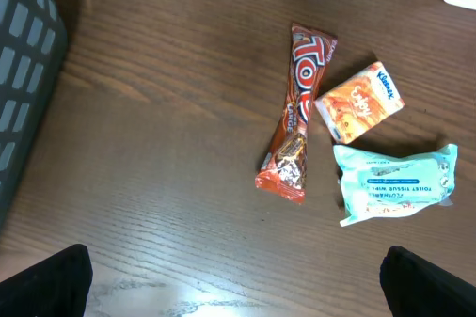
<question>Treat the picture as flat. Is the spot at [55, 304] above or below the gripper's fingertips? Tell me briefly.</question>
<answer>In the picture, the spot at [55, 304] is below the gripper's fingertips.</answer>
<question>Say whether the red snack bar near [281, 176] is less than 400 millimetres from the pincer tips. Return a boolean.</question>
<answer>true</answer>
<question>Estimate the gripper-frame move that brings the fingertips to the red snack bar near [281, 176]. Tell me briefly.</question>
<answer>Go 46 millimetres right, 79 millimetres down and 190 millimetres forward.</answer>
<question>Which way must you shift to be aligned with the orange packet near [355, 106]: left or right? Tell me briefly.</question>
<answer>My answer: right.</answer>
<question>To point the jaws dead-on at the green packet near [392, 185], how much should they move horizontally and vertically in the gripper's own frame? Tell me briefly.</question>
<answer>It's 149 millimetres right and 81 millimetres down.</answer>
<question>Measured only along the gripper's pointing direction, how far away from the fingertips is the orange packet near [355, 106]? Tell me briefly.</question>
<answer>About 217 millimetres.</answer>
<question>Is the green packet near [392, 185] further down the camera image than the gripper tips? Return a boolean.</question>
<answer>False.</answer>
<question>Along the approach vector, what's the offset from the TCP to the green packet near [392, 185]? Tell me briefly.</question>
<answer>The green packet near [392, 185] is 175 millimetres ahead.</answer>
